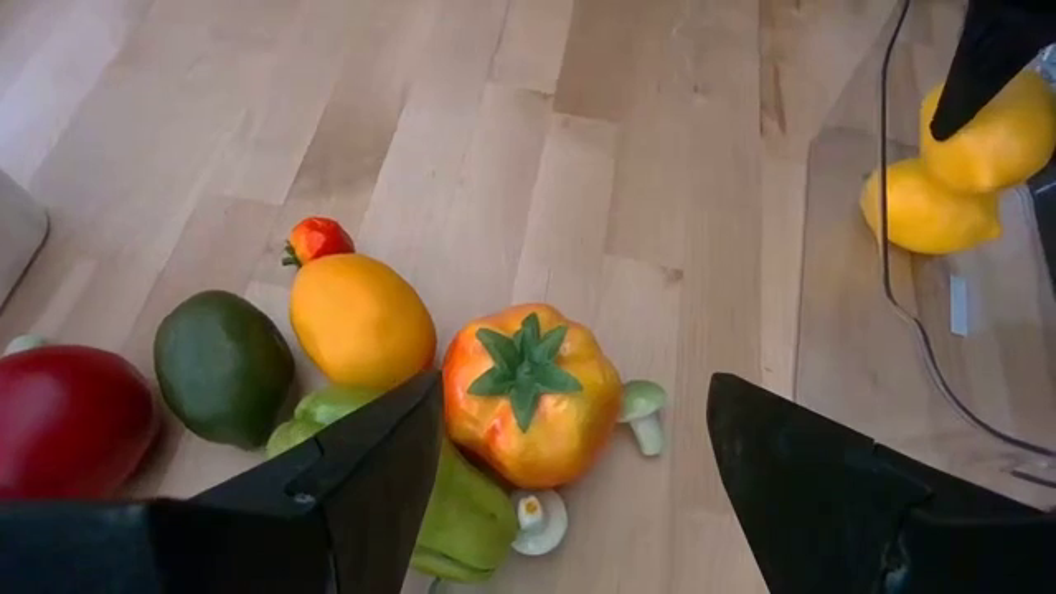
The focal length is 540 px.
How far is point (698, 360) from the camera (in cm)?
29.2
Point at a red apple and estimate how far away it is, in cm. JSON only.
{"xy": [66, 419], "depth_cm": 20.6}
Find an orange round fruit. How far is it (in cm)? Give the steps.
Location: (360, 319)
Edges: (302, 349), (415, 292)
Apparent size = √((415 - 302)² + (349 - 292)²) = 127 px
Physical size ≈ 5.6 cm
Distance from the camera = focal length × physical size / apparent size = 540 × 5.6 / 127 = 23.8 cm
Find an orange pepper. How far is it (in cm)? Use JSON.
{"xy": [528, 393], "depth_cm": 21.3}
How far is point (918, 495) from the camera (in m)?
0.060
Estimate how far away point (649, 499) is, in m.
0.261
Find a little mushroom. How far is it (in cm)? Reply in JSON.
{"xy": [642, 410], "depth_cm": 25.4}
